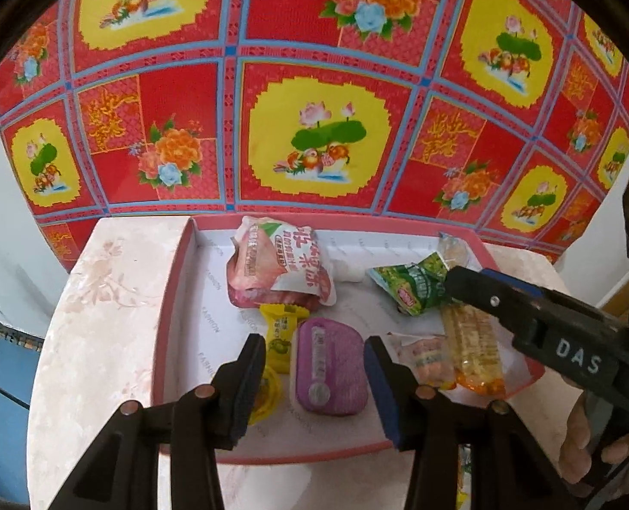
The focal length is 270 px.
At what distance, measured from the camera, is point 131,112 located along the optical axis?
150 mm

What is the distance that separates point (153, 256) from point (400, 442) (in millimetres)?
222

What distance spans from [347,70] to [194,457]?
0.224 meters

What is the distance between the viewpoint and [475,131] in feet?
0.634

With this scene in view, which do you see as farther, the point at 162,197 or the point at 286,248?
the point at 162,197

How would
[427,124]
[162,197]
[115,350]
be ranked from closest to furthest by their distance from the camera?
[115,350] < [427,124] < [162,197]

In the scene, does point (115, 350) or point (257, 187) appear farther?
point (257, 187)

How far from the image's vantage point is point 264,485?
0.102m

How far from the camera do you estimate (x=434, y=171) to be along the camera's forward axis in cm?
22.9

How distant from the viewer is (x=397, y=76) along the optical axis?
16.0cm

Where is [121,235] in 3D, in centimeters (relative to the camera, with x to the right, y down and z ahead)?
(-18.6, -2.2, 20.4)

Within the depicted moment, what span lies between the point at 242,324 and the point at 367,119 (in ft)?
0.600

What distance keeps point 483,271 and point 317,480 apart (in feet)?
0.571

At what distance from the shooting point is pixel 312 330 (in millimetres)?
158

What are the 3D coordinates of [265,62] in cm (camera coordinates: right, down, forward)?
(-3.4, -13.8, 14.8)

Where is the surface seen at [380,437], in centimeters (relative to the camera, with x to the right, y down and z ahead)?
(4.1, 11.2, 13.1)

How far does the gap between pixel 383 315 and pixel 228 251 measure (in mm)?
135

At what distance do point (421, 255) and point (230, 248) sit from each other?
0.184m

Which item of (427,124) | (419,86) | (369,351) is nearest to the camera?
(369,351)

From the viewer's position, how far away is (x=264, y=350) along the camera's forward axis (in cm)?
11.2

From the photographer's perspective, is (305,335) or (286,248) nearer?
(305,335)

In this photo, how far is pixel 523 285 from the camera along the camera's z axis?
0.437 ft

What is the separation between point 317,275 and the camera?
17.7 cm
